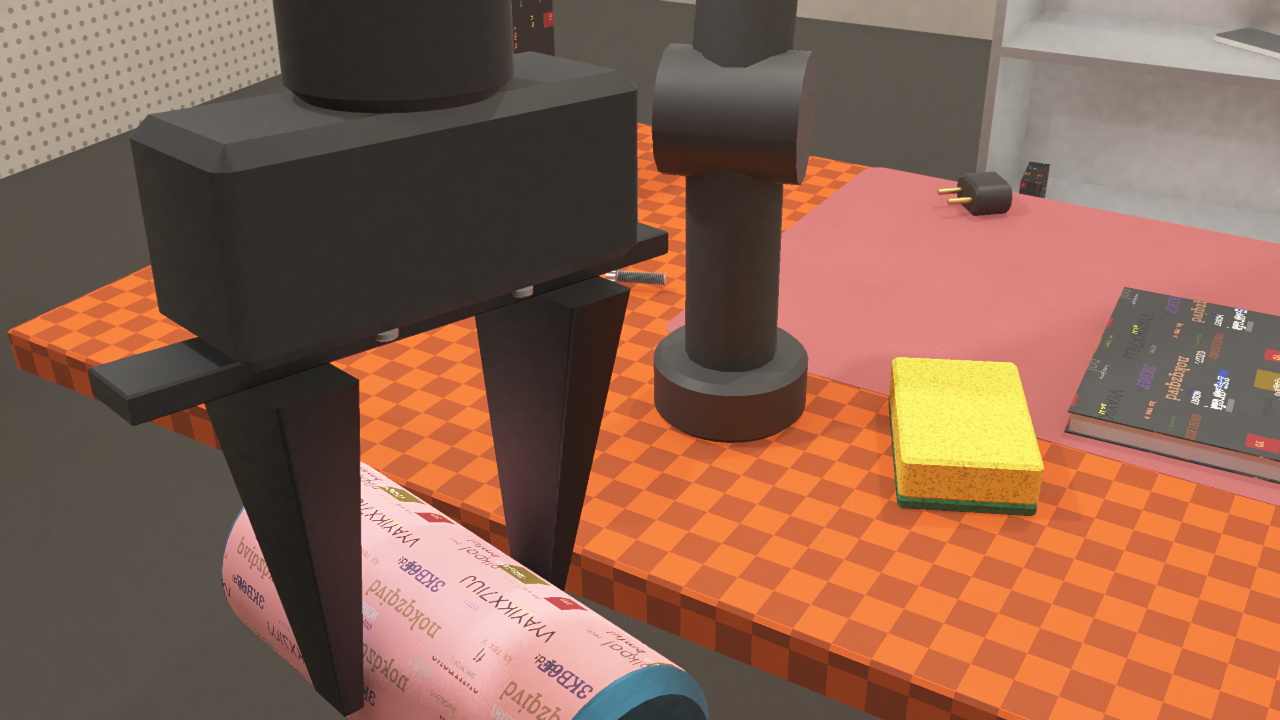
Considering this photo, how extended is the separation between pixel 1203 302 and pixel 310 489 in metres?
0.66

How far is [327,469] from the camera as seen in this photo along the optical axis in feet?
0.80

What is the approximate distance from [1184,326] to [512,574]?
56.6cm

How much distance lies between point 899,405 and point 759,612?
0.15 m

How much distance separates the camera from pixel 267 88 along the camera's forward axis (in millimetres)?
3370

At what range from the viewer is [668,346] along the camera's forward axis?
0.68 m

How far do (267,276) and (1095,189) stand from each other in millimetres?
1901

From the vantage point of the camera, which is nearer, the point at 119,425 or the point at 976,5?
the point at 119,425

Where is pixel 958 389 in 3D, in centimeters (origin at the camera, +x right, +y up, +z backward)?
(16.4, -1.5, -64.3)

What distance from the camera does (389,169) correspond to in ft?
0.75

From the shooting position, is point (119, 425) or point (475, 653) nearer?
point (475, 653)

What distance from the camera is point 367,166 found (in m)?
0.23

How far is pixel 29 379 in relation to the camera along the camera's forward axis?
2.03 metres

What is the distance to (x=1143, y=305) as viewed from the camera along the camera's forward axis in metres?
0.75

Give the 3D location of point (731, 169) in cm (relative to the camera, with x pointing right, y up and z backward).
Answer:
(4.3, 9.0, -59.5)

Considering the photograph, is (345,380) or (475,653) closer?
(345,380)

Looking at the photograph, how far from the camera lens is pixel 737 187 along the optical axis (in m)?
0.60
